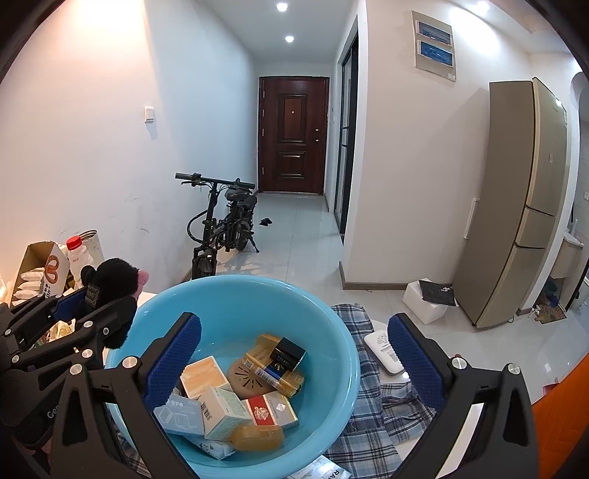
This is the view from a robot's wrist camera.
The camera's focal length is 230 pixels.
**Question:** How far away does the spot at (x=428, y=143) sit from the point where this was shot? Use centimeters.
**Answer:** 112.2 cm

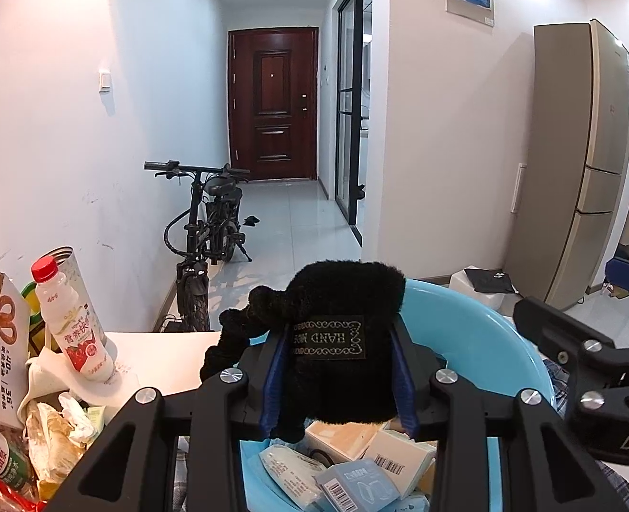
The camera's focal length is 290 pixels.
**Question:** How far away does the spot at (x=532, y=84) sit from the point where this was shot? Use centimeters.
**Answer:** 114.0 cm

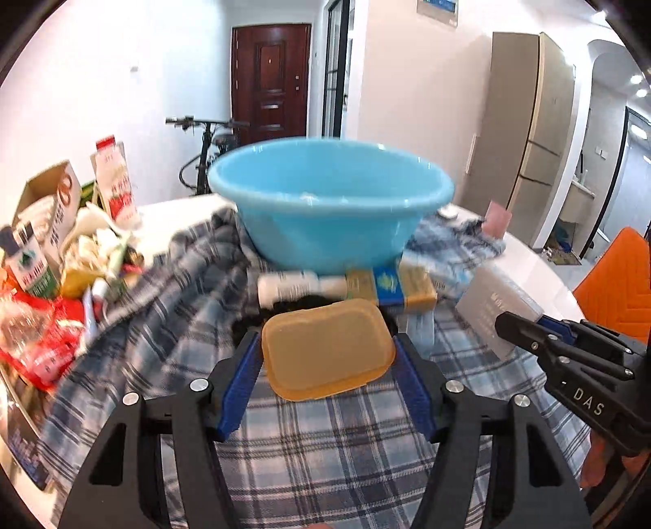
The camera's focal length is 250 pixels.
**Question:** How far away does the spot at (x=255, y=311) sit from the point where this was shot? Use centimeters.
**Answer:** 24.6 cm

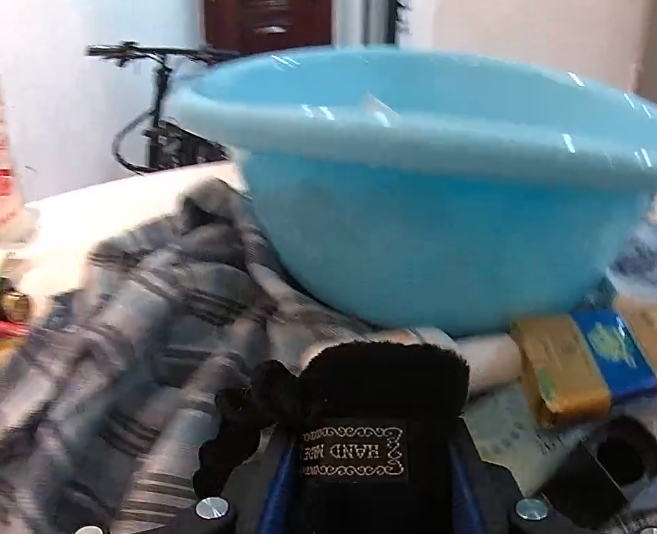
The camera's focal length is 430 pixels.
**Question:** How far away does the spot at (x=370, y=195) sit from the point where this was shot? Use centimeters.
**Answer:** 14.4 cm

